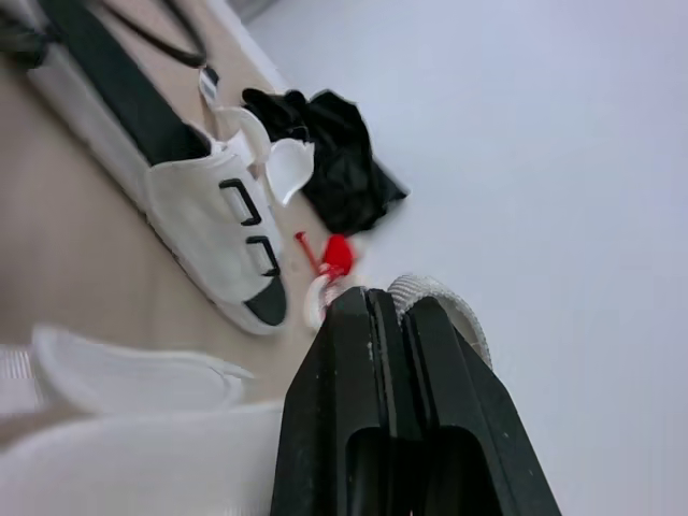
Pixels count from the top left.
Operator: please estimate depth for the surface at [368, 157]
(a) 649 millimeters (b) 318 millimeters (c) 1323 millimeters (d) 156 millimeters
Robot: a
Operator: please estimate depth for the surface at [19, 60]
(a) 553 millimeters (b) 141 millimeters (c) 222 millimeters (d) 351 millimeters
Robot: c
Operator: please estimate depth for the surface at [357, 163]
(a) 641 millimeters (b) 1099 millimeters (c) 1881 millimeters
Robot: a
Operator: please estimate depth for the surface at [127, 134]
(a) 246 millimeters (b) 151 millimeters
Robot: a
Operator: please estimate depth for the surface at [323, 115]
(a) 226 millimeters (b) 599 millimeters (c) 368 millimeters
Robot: b
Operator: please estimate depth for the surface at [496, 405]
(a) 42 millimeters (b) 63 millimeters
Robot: b
